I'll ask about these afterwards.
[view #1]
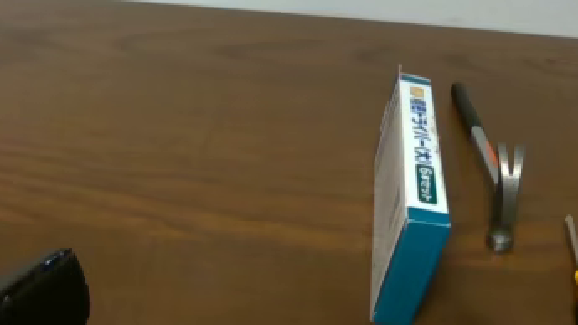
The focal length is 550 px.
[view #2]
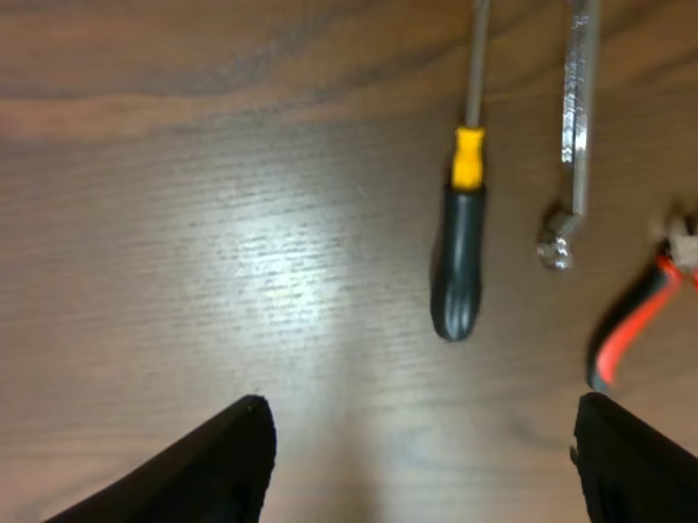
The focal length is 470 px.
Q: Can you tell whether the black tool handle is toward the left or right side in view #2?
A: Right
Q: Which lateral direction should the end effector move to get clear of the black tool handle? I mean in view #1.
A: Left
